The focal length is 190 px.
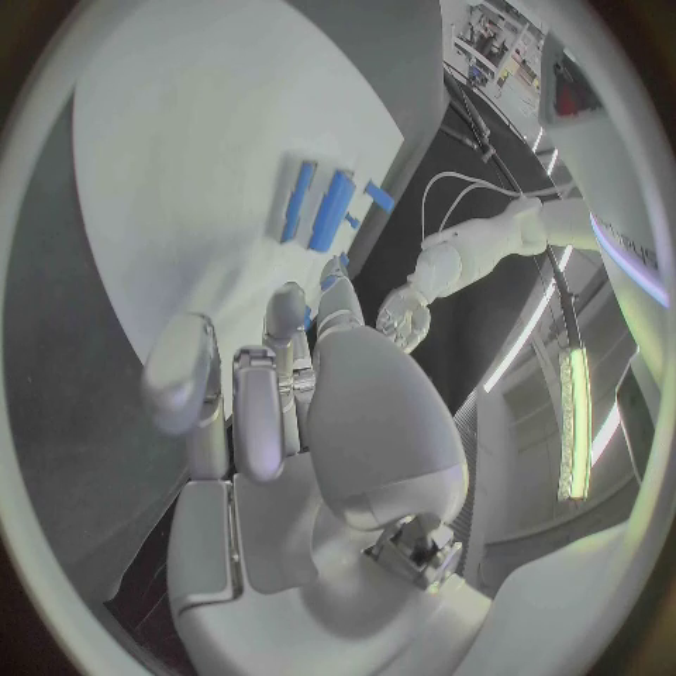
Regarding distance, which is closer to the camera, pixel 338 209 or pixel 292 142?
pixel 292 142

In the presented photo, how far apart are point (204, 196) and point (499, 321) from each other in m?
1.43

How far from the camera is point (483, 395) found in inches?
73.75

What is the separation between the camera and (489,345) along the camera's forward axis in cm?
102.2

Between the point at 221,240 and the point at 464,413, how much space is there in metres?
2.28

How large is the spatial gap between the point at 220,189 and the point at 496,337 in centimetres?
146.1

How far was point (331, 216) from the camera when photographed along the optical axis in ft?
0.50

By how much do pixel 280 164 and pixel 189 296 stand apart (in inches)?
3.47

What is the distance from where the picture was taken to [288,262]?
19.4 centimetres

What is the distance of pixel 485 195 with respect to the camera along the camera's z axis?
498 millimetres

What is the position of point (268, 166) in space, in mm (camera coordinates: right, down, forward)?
(-38, -82, 93)

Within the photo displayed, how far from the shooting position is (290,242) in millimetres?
174

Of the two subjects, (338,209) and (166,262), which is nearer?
(166,262)

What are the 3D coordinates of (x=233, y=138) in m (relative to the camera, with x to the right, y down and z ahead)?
(-0.046, -0.075, 0.063)

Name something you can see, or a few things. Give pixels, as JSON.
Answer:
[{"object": "palm", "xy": [344, 576]}]

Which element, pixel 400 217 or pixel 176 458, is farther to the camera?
pixel 400 217

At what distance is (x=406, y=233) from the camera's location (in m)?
0.74

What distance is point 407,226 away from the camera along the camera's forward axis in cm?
71.9
